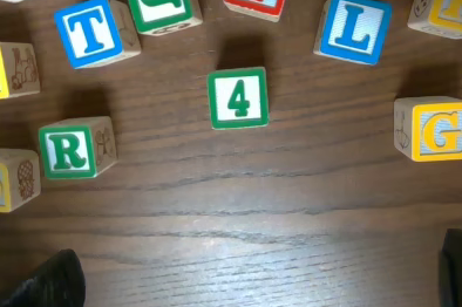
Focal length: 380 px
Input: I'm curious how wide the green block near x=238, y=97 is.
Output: I'd say 3.0 centimetres.
